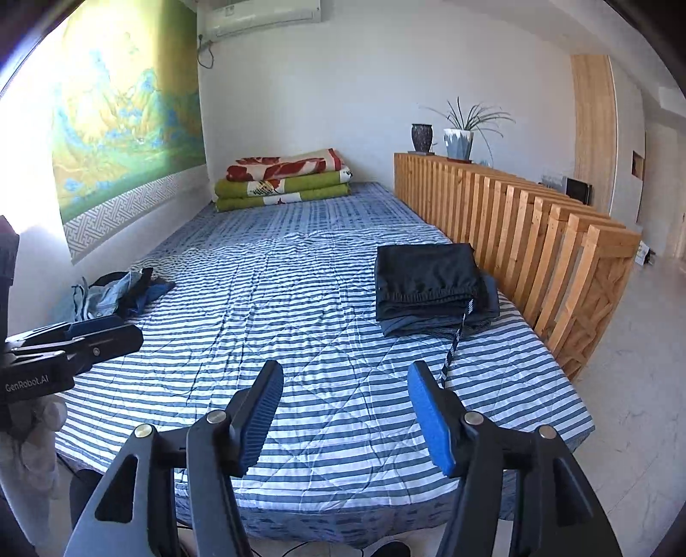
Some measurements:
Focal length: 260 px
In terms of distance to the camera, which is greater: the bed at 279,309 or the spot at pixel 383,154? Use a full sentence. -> Given the bed at 279,309 and the spot at pixel 383,154, the farther one from the lens is the spot at pixel 383,154.
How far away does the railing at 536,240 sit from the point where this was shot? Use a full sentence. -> The z-distance from the camera to the railing at 536,240 is 452 mm.
